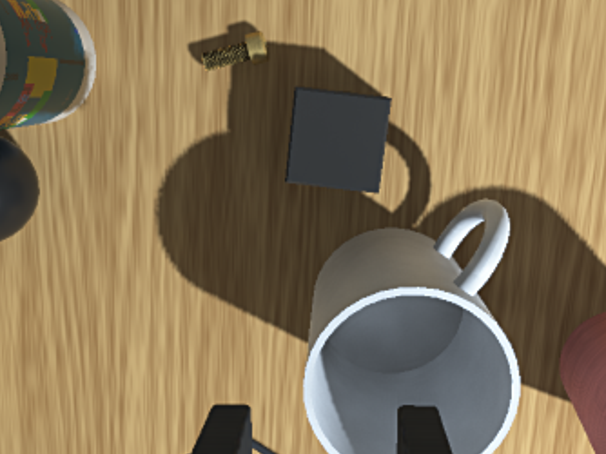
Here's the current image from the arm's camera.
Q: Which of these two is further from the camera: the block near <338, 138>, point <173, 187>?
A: Comparing point <173, 187> and the block near <338, 138>, the more distant object is point <173, 187>.
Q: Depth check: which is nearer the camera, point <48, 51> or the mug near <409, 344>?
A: Of point <48, 51> and the mug near <409, 344>, nearest the camera position is point <48, 51>.
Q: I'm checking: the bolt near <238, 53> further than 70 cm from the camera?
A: no
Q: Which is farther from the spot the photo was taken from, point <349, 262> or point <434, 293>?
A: Comparing point <349, 262> with point <434, 293>, the object at greater depth is point <349, 262>.
